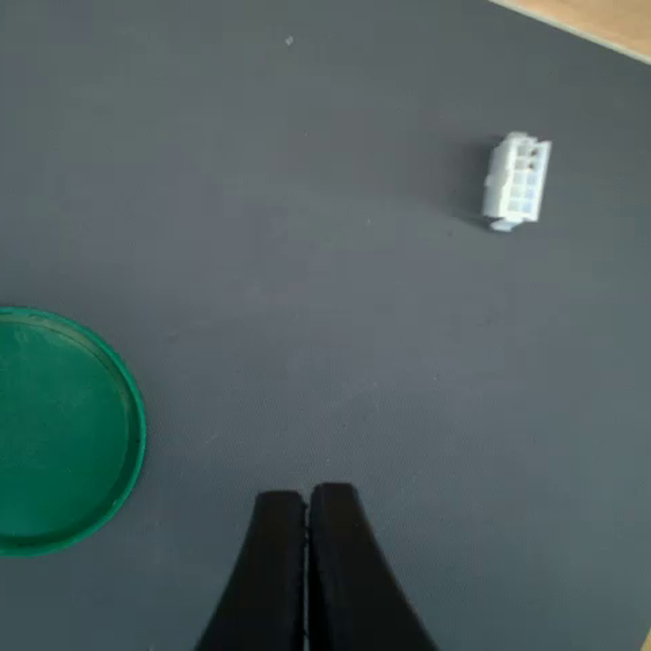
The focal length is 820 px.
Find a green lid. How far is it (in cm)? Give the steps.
Location: (14, 417)
Opposite edges: (13, 308), (13, 554)
Apparent size = 554 - 308 = 246 px
Physical size ≈ 8.6 cm
Distance from the camera = focal length × physical size / apparent size = 820 × 8.6 / 246 = 28.7 cm
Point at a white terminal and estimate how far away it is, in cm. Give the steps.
Location: (520, 159)
Opposite edges: (506, 231), (523, 133)
Apparent size = √((523 - 506)² + (231 - 133)²) = 99 px
Physical size ≈ 3.2 cm
Distance from the camera = focal length × physical size / apparent size = 820 × 3.2 / 99 = 26.5 cm
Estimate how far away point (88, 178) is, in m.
0.278
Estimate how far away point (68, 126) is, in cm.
27.6
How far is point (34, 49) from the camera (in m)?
0.273
